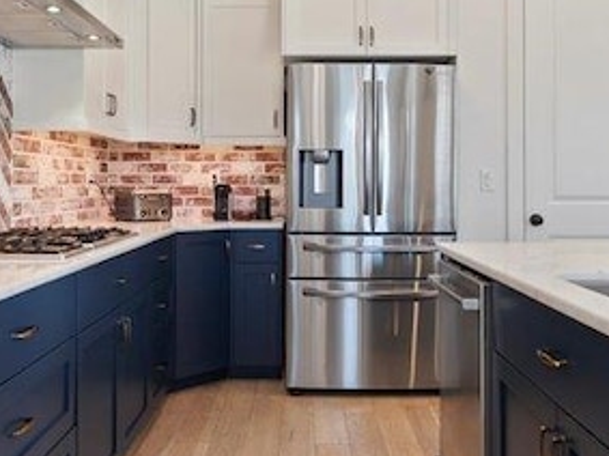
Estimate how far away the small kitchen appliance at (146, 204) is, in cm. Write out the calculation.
Edge pixels: (111, 204), (173, 207)
Actual size ≈ 38.5 cm
Size in pixels = √((173 − 111)² + (207 − 204)²) = 62 px
Focal length ≈ 690 px
Distance = focal length × actual size / size in pixels = 690 × 38.5 / 62 = 428.5 cm
